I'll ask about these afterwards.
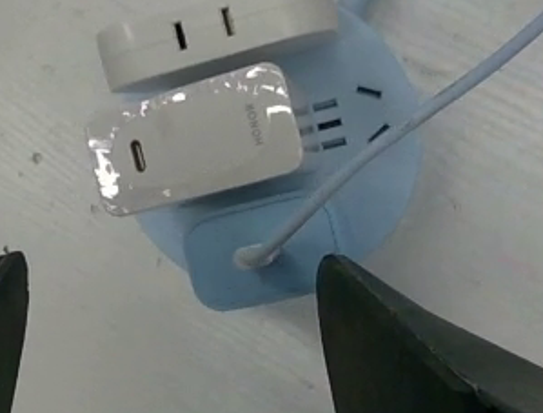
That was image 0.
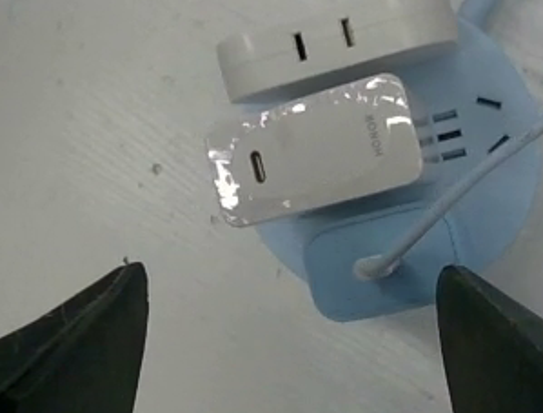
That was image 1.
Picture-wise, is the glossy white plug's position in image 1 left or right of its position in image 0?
Right.
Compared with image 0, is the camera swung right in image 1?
No.
